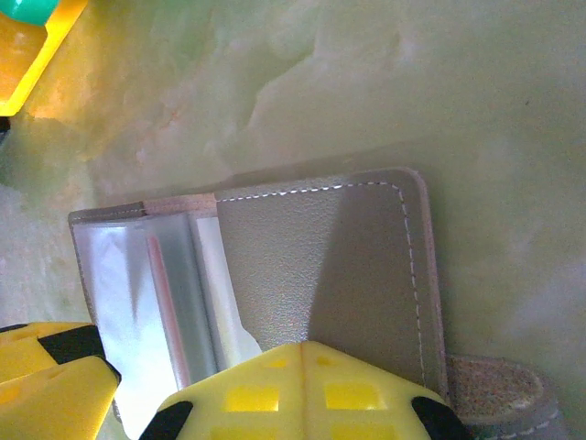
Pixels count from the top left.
- Am I right that the surface at x=144, y=247 is closer to the camera than the surface at x=548, y=379, or not?
A. Yes B. No
- B
- Depth check: is the surface at x=330, y=101 in front of the surface at x=176, y=188 from the camera's point of view?
A. No B. Yes
- B
- Find the distance between the surface at x=548, y=379 and the surface at x=144, y=247.
A. 0.03 metres B. 0.10 metres C. 0.04 metres D. 0.07 metres
- B
